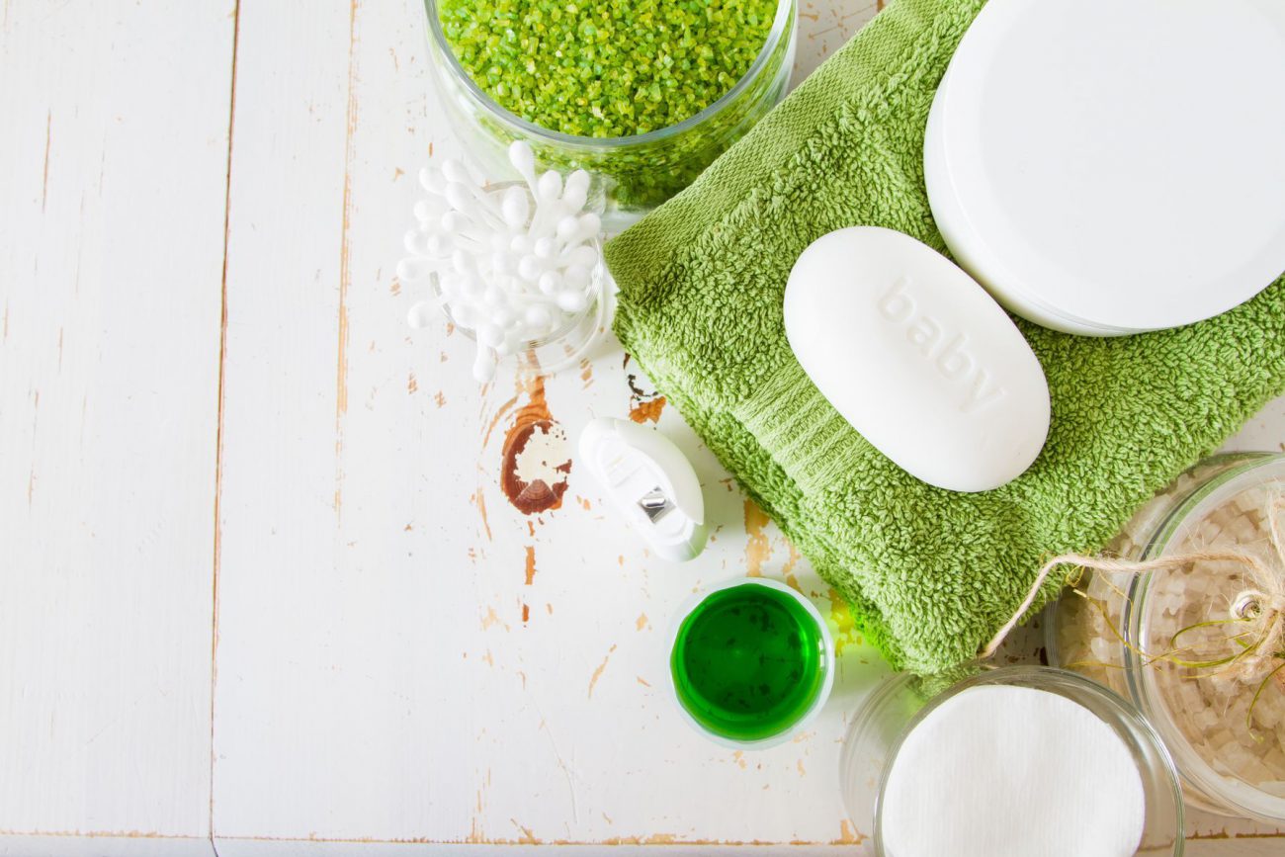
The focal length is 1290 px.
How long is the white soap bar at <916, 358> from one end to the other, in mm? approx. 72 mm
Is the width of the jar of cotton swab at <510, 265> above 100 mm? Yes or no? no
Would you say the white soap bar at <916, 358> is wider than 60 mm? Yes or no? no
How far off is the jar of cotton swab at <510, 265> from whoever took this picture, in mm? approx. 308 mm
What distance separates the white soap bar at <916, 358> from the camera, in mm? approx. 296 mm
